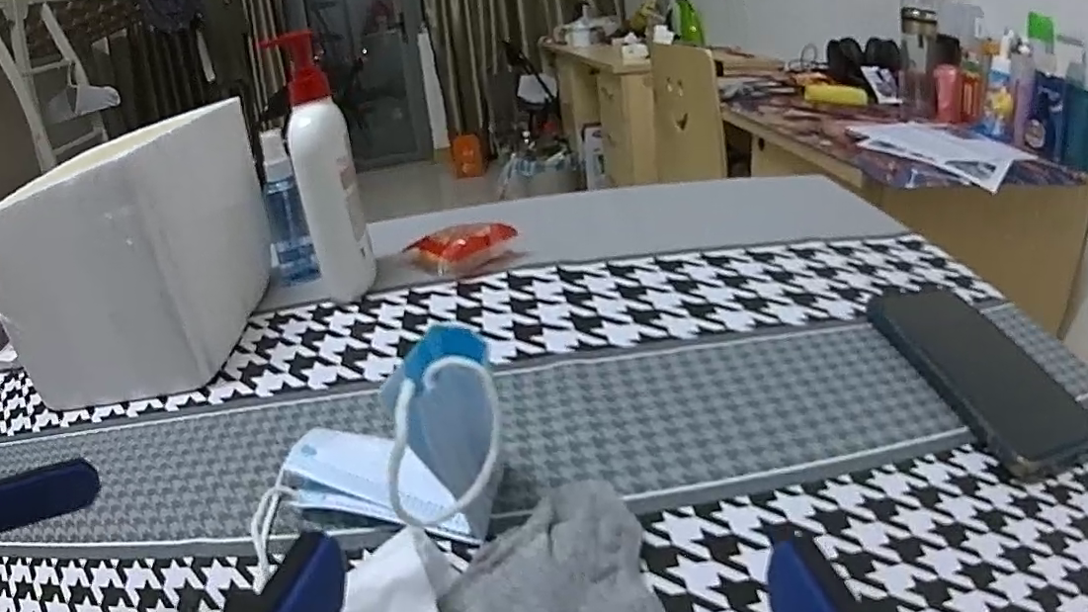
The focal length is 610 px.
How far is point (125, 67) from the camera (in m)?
2.83
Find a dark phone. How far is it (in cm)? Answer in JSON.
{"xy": [1000, 392], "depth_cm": 25.0}
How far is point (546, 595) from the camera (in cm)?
18.0
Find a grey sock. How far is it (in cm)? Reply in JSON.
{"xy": [550, 606], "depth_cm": 17.6}
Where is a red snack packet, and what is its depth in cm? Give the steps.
Pixel: (457, 248)
Edges: (420, 265), (511, 226)
Span in pixels = sqrt((511 - 420)^2 + (265 - 226)^2) = 99 px
Actual span ≈ 7.4 cm
Distance from the camera = focal length * actual span / span in pixels = 610 * 7.4 / 99 = 45.6 cm
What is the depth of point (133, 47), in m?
2.78
